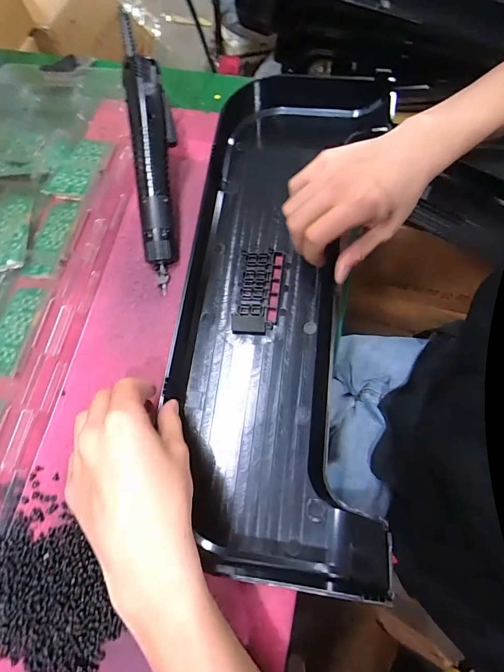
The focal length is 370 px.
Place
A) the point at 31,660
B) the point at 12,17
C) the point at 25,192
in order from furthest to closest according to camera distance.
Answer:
the point at 12,17 > the point at 25,192 > the point at 31,660

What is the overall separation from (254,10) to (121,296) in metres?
1.120

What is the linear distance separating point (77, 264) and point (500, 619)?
0.436 meters

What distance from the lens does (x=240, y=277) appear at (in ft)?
1.241

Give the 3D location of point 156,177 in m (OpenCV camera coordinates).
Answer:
(-0.093, -0.155, 0.366)

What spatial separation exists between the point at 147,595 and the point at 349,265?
26.7 cm

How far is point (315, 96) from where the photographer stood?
0.425m

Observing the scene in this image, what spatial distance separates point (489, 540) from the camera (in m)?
0.289

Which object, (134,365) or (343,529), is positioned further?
(134,365)

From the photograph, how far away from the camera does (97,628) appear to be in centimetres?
28.0

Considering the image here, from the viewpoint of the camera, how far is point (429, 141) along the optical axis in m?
0.301

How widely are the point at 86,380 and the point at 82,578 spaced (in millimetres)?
161

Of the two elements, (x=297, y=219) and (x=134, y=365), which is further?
(x=134, y=365)

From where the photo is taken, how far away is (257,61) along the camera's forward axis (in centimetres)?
133.9

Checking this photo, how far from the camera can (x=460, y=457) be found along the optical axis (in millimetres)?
361

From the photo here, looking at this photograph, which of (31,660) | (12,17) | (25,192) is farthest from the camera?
(12,17)

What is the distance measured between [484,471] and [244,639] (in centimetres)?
24.0

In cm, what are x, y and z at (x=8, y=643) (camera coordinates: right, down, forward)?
(-18.3, 23.1, 28.1)

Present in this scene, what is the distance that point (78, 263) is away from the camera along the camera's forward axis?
36.9 cm

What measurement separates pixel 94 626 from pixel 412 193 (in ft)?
1.356

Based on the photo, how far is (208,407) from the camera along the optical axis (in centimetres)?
33.8

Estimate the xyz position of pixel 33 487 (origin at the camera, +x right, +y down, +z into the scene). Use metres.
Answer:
(-0.190, 0.132, 0.326)

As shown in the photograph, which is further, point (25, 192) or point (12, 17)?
point (12, 17)
